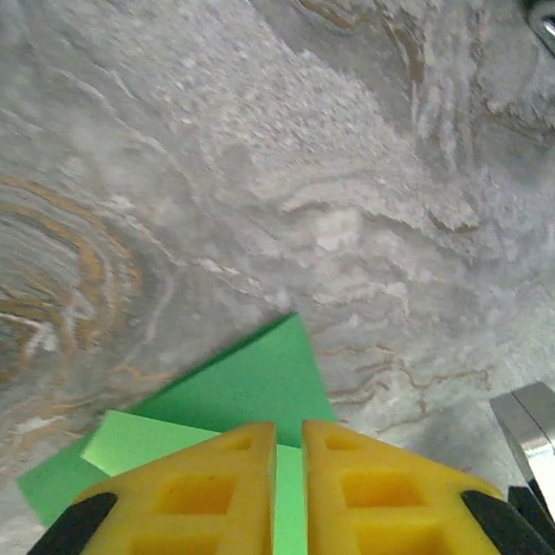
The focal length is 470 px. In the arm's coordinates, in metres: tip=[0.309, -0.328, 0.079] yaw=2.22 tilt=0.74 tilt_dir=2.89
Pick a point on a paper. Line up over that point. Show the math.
Paper: pixel (128, 441)
Where the gripper would land: (169, 381)
Error right in the image ≈ -0.014 m
Error up in the image ≈ -0.014 m
Image right, in the arm's axes = (cos(yaw), sin(yaw)) = (cos(2.22), sin(2.22)) = (-0.605, 0.797)
Image up, in the arm's axes = (-sin(yaw), cos(yaw)) = (-0.797, -0.605)
Move = error right · image right + error up · image up = -0.014 · (-0.605, 0.797) + (-0.014) · (-0.797, -0.605) = (0.020, -0.003) m
Target = tip + move = (0.309, -0.328) + (0.020, -0.003) = (0.329, -0.331) m
Length of the move = √(0.020² + (-0.003)²) = 0.02022 m
Lined up before the move (within 0.02 m)? 0.02022 ≥ 0.02, so no
